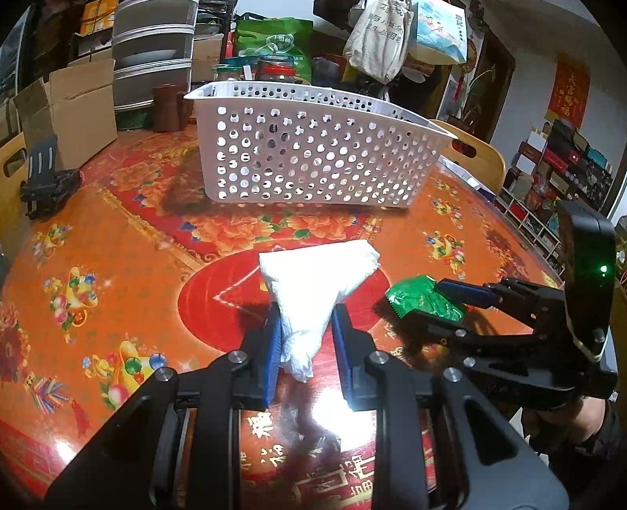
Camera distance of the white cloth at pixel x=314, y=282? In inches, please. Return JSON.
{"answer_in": 4.8}
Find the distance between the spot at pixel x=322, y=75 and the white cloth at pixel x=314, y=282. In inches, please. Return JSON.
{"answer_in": 50.2}
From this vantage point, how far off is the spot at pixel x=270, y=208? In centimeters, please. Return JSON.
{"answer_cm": 26.9}
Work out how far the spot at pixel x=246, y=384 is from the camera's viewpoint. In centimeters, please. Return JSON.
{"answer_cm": 7.0}
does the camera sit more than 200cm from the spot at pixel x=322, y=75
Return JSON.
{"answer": false}
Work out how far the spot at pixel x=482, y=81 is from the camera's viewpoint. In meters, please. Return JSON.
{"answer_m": 1.490}
